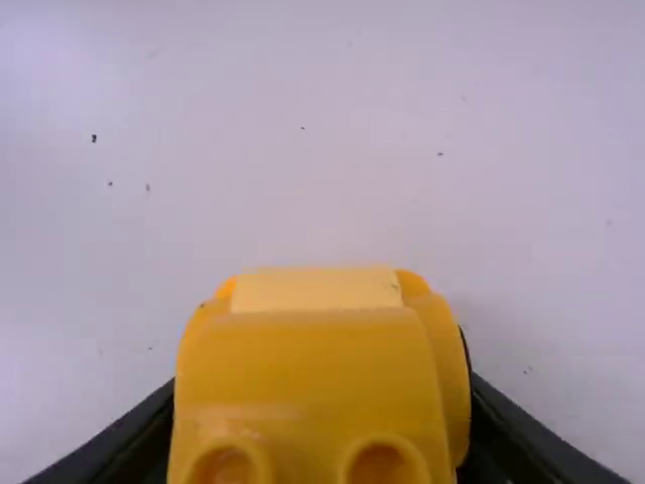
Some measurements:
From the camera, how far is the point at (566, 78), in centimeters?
The depth is 14.2cm.
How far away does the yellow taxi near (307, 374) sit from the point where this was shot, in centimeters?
The yellow taxi near (307, 374) sits about 6.4cm away.
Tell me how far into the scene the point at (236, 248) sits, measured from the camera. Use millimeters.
Its depth is about 122mm.
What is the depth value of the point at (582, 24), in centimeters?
15.4cm or so.
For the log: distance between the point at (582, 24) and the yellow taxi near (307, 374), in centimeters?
~17.5cm
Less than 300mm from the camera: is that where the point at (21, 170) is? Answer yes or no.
Yes
